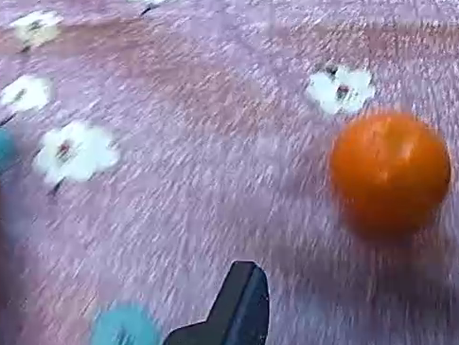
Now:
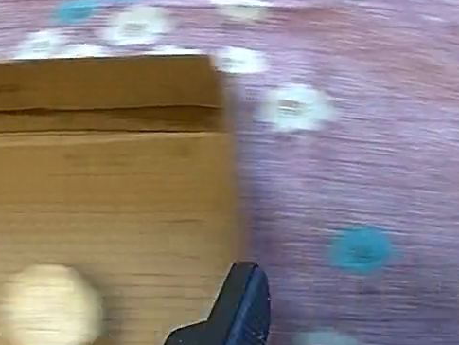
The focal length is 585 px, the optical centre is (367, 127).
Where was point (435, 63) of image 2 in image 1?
[252, 82]
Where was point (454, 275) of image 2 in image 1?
out of view
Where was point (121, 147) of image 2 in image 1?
out of view
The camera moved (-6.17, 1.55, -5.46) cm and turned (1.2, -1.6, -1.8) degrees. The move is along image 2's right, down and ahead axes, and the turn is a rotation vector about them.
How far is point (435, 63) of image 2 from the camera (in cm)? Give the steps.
Match in image 1: (252, 82)
Lens distortion: small
Without the rotation = (252, 82) rotated by (-1.2, 1.6, 1.8) degrees = (270, 91)
Parallax in x = 270 − 435 = -165 px
Pixels from centre = 270 − 367 = -97 px
Depth = (focal length × move right − pixels from centre × move ahead) / parallax = (585 × (-6.17) − (-97) × (-5.46)) / (-165) = (-3609.45 − 529.62) / (-165) = -4139.07 / (-165) = 25.1 cm
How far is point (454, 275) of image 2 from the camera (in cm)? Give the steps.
Match in image 1: out of view, so can't triangulate
Depth ≈ 19.8 cm
